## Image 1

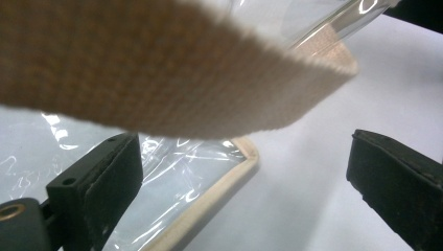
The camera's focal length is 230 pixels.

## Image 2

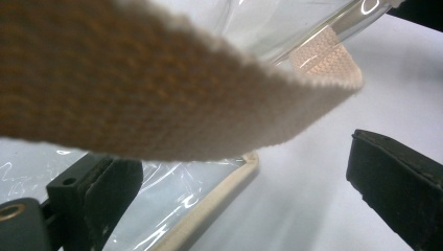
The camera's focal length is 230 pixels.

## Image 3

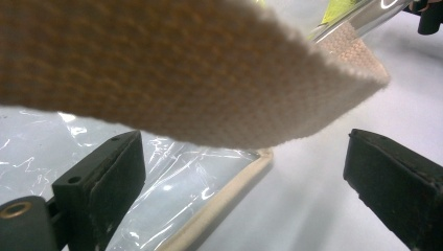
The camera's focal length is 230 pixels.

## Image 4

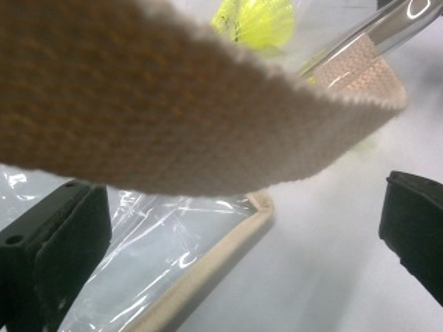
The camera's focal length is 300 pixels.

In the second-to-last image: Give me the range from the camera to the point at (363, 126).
217mm
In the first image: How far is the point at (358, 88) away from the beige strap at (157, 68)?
304mm
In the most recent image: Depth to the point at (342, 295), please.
151mm
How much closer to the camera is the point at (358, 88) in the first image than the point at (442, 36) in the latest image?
151mm
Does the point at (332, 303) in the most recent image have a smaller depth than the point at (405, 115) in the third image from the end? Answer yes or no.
yes
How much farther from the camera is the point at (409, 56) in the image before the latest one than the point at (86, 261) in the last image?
249mm
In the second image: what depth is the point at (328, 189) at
168mm
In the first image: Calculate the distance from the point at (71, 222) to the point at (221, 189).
96mm
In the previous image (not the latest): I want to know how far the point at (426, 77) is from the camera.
294mm
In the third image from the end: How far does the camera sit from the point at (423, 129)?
231mm
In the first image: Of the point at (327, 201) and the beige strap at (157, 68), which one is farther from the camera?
the point at (327, 201)
